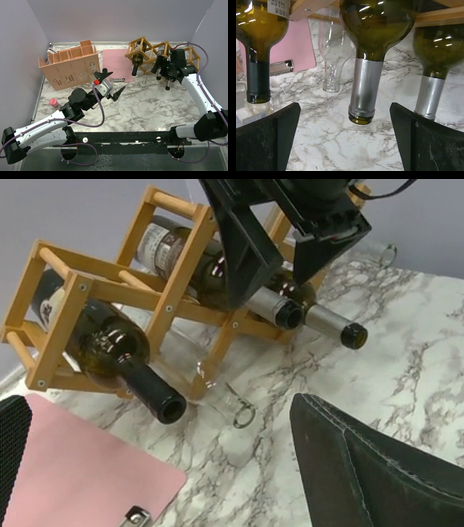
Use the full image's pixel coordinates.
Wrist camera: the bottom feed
Are the gripper fingertips closer than 0.5 metres to the wine rack at 77,278?
1. No
2. Yes
Answer:
2. Yes
